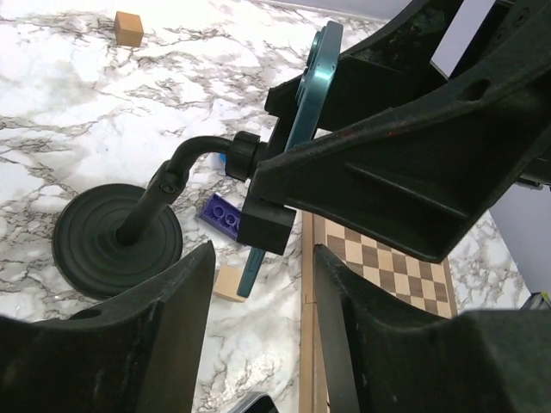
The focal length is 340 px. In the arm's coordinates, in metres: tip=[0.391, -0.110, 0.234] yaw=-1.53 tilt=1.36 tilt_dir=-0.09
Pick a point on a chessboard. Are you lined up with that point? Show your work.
Chessboard: at (419, 283)
Where the gripper would land if it went straight down: (263, 253)
Offset right in the picture ~ 0.376 m
Offset up in the picture ~ 0.073 m, after correcting for the viewing angle (in raw pixels, the point is below the landing spot)
Picture right, in the arm's axes = (cos(yaw), sin(yaw)) = (cos(-1.53), sin(-1.53)) = (0.041, -0.999)
Picture up, in the arm's axes = (-sin(yaw), cos(yaw)) = (0.999, 0.041)
Move = offset right * picture right + offset up * picture up = 0.376 * (0.041, -0.999) + 0.073 * (0.999, 0.041) = (0.088, -0.373) m
Target = tip + move = (0.391, -0.110) + (0.088, -0.373) = (0.479, -0.483) m
Length of the move = sqrt(0.088**2 + (-0.373)**2) = 0.383 m
Lined up (within 0.02 m)? 0.383 >= 0.02, so no
